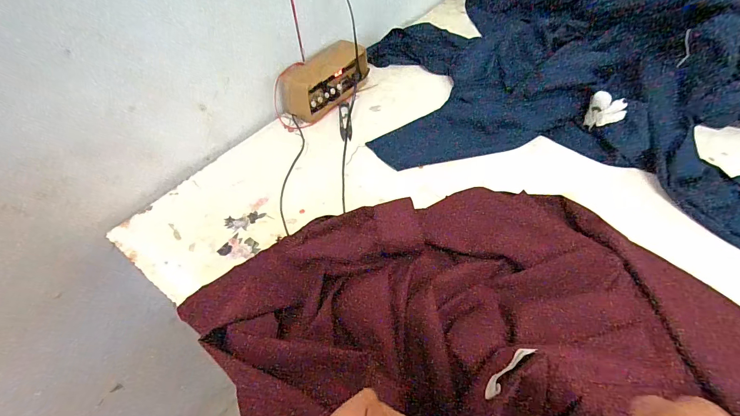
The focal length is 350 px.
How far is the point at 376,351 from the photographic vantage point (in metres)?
0.367

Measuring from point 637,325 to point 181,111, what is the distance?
2.169 ft

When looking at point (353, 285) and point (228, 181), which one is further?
point (228, 181)

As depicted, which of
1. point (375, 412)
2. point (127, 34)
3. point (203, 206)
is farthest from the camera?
point (203, 206)

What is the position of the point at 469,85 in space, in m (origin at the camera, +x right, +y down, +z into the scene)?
(0.198, -0.245, 0.704)

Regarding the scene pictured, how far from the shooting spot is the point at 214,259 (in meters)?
0.501

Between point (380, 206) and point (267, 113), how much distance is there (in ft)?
1.123

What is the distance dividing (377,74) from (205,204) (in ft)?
1.475

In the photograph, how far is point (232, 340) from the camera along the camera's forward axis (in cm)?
35.9

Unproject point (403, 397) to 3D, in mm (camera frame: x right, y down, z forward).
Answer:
(32, 180, 335)

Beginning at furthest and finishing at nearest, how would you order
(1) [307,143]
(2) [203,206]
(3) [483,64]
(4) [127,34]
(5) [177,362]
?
1. (5) [177,362]
2. (3) [483,64]
3. (1) [307,143]
4. (2) [203,206]
5. (4) [127,34]

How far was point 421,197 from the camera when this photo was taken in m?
0.543

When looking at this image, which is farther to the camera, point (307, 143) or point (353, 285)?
point (307, 143)

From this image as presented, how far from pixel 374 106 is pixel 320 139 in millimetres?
130

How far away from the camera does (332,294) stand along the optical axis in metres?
0.410

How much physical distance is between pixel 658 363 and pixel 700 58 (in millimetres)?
579

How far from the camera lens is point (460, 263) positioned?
0.425m

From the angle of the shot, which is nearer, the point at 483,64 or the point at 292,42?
the point at 292,42

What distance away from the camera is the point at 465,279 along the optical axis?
0.408 m

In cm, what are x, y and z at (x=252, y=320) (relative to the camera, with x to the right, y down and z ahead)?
(-12.5, 12.0, 37.7)

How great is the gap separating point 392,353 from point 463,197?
0.812ft

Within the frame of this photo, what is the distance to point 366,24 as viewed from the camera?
84.8 centimetres

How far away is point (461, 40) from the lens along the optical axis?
81.2cm
